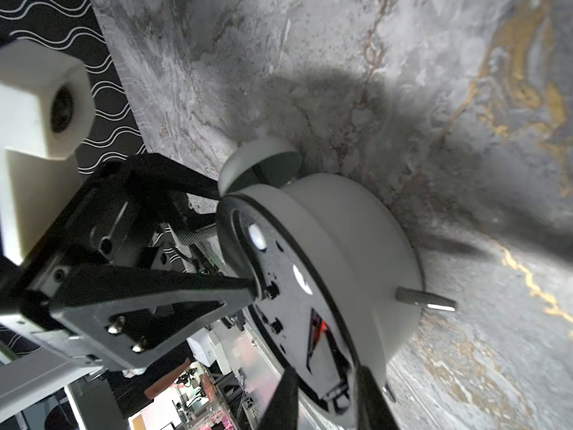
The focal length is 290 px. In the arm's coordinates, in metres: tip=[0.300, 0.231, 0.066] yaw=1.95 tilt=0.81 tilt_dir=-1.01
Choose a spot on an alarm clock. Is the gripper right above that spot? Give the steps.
Alarm clock: pixel (321, 328)
Where the gripper would land: (381, 334)
Error right in the picture ≈ -0.018 m
Error up in the picture ≈ -0.002 m
Picture right, in the arm's axes = (cos(yaw), sin(yaw)) = (cos(1.95), sin(1.95)) = (-0.370, 0.929)
Picture up, in the arm's axes = (-sin(yaw), cos(yaw)) = (-0.929, -0.370)
Move = error right × picture right + error up × picture up = -0.018 × (-0.370, 0.929) + (-0.002) × (-0.929, -0.370) = (0.009, -0.016) m
Goal = tip + move = (0.300, 0.231) + (0.009, -0.016) = (0.309, 0.215) m
Distance to move = √(0.009² + (-0.016)²) = 0.018 m
Lined up (within 0.02 m)? 0.018 < 0.02, so yes
